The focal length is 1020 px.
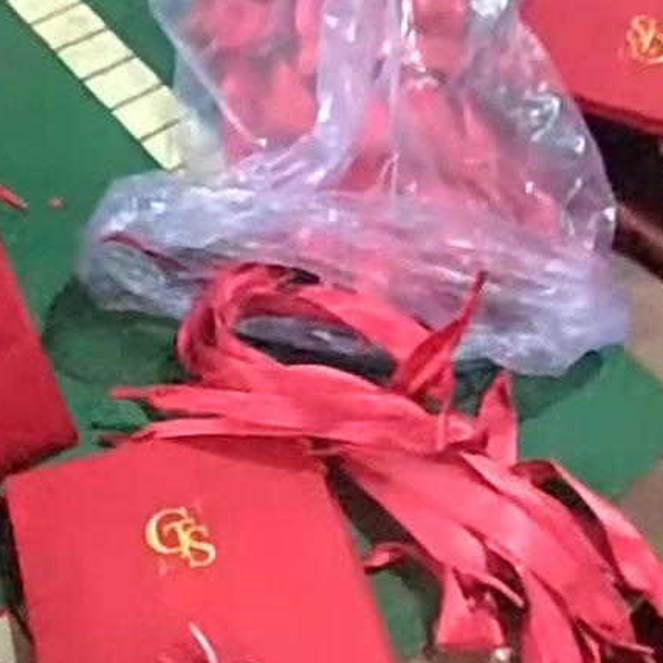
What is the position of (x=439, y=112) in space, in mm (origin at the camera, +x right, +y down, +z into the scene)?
(57, -115, 562)

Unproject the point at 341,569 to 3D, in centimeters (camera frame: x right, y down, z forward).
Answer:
(0.4, 10.5, 44.2)

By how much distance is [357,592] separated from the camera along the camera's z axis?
43.8 cm

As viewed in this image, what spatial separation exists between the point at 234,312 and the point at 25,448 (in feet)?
0.39

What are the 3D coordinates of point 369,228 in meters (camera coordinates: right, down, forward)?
(0.016, -0.044, 0.458)

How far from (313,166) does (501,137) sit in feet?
0.34

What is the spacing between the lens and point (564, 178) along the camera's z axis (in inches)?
20.02

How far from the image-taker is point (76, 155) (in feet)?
1.96

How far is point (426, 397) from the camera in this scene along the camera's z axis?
0.48 meters

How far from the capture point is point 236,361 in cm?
48.9

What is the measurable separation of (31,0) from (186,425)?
13.12 inches

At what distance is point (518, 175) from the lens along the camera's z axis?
0.52m

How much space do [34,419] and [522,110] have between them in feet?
0.94

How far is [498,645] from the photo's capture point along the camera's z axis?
440 mm

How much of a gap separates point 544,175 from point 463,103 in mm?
78

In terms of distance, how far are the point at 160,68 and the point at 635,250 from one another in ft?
0.99

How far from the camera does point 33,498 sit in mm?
446

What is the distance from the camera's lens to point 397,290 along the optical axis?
50.4cm
